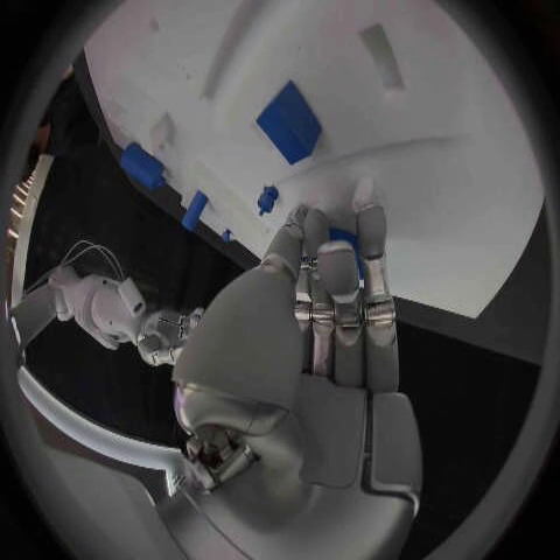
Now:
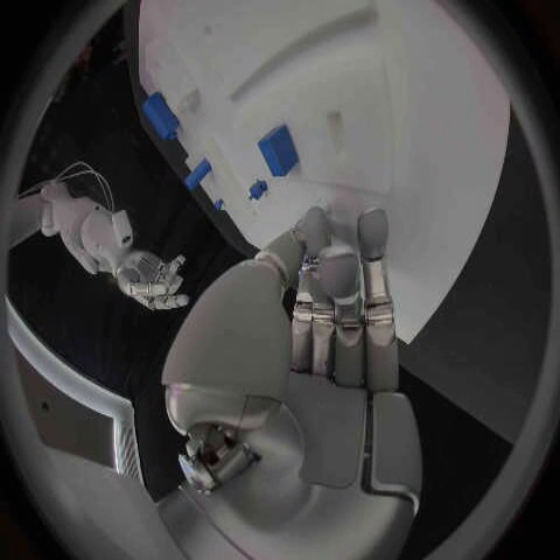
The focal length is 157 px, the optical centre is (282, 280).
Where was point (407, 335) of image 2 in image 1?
[473, 310]
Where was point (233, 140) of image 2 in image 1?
[223, 151]
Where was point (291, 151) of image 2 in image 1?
[308, 118]
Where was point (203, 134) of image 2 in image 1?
[189, 163]
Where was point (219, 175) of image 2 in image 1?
[219, 202]
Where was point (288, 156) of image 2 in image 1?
[307, 127]
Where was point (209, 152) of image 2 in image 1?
[201, 180]
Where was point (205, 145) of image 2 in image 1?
[195, 174]
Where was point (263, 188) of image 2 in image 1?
[273, 195]
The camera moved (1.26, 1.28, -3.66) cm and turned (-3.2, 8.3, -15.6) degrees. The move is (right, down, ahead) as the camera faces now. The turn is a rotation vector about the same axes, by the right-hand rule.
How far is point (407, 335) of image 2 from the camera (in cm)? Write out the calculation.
Match in image 1: (473, 310)
Lens distortion: too large to triangulate
Estimated depth: about 14.6 cm
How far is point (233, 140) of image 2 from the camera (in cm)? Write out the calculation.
Match in image 1: (223, 151)
Lens distortion: too large to triangulate
Estimated depth: about 12.9 cm
